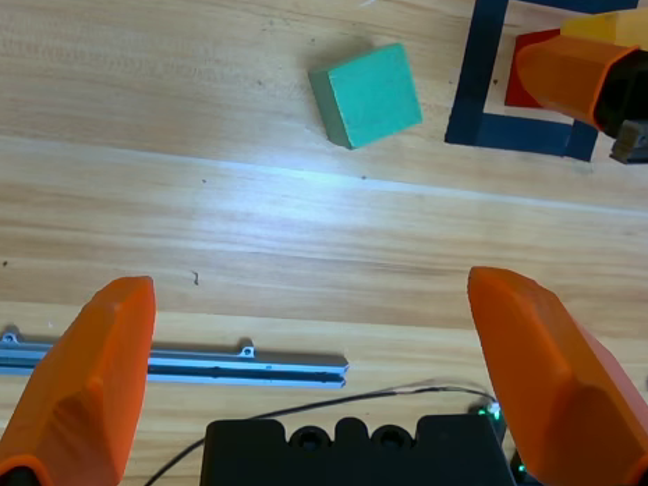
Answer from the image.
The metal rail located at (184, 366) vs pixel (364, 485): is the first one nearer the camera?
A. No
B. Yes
A

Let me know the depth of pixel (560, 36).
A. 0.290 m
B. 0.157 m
A

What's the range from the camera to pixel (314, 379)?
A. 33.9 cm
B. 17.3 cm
A

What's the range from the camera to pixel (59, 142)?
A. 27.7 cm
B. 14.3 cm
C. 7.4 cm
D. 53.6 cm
A

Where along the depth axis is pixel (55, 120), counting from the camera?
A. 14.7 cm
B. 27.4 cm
B

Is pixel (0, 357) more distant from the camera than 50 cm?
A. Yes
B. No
B

